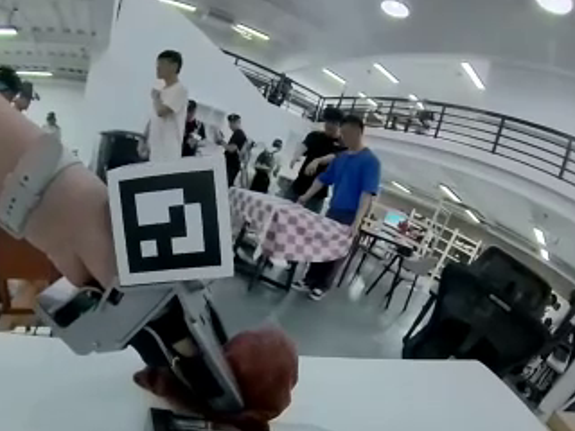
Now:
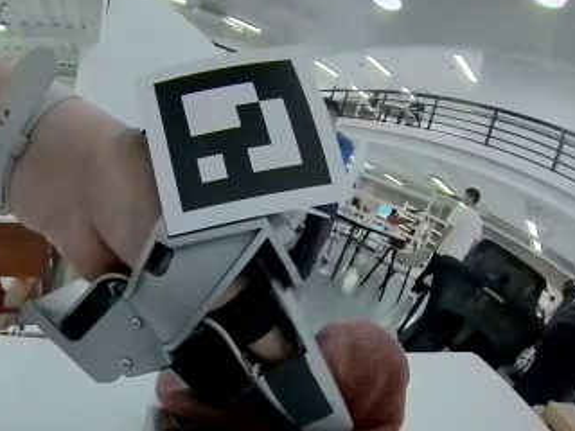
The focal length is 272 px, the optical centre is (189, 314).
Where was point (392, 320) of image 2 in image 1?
[398, 328]
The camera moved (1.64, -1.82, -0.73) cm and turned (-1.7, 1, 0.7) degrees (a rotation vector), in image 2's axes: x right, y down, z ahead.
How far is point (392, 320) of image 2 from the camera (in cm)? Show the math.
Match in image 1: (398, 328)
Lens distortion: too large to triangulate
Depth ~ 232.3 cm
